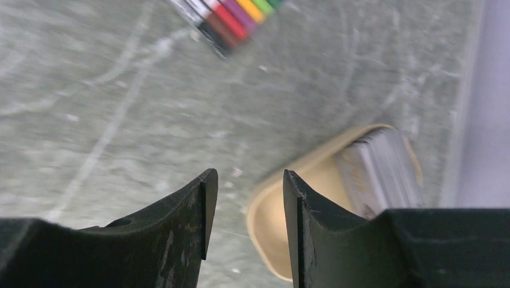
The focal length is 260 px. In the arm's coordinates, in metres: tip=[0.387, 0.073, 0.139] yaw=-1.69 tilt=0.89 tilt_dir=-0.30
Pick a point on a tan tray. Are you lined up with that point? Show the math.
Tan tray: pixel (314, 166)
Going straight down, the gripper lands at: (229, 160)
Error right in the image ≈ 0.093 m
Error up in the image ≈ -0.007 m
Image right, in the arm's axes = (cos(yaw), sin(yaw)) = (cos(-1.69), sin(-1.69)) = (-0.119, -0.993)
Image up, in the arm's axes = (-sin(yaw), cos(yaw)) = (0.993, -0.119)
Move = error right × image right + error up × image up = 0.093 × (-0.119, -0.993) + (-0.007) × (0.993, -0.119) = (-0.018, -0.092) m
New position = tip + move = (0.387, 0.073) + (-0.018, -0.092) = (0.369, -0.019) m
Length of the move = √((-0.018)² + (-0.092)²) = 0.094 m
Lined up (within 0.02 m)? 0.094 ≥ 0.02, so no
